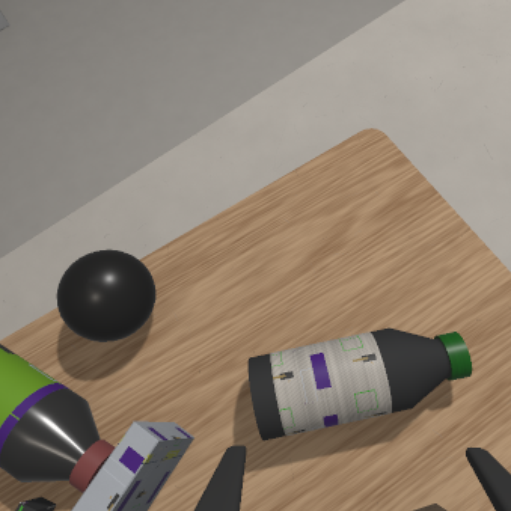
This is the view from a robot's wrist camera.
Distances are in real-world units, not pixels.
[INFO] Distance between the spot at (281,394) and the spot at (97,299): 13.4 centimeters
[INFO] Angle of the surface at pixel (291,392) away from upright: 83°
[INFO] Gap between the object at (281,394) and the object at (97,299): 8.1 centimeters
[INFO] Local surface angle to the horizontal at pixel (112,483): 0°
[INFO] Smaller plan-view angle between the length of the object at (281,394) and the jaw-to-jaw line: 12°
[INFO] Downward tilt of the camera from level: 67°
